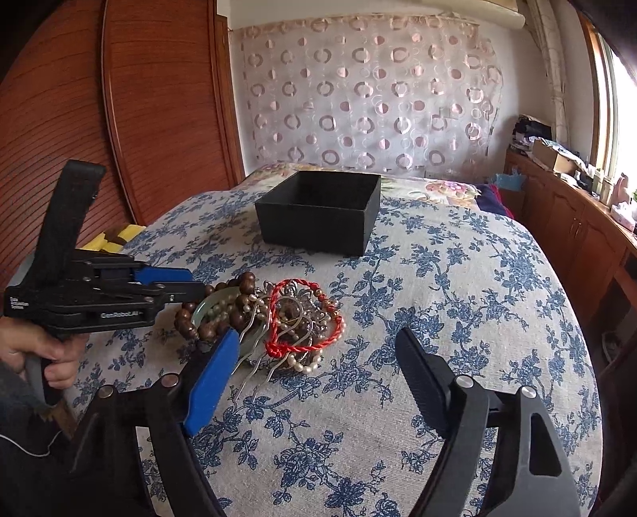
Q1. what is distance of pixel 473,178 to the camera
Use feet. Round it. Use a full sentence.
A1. In camera coordinates, pixel 473,178 has a depth of 6 ft.

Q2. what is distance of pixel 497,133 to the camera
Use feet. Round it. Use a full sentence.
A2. In camera coordinates, pixel 497,133 has a depth of 5 ft.

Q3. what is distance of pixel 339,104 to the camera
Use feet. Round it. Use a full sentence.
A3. In camera coordinates, pixel 339,104 has a depth of 6 ft.

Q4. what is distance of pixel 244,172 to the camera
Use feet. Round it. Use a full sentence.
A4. In camera coordinates, pixel 244,172 has a depth of 8 ft.

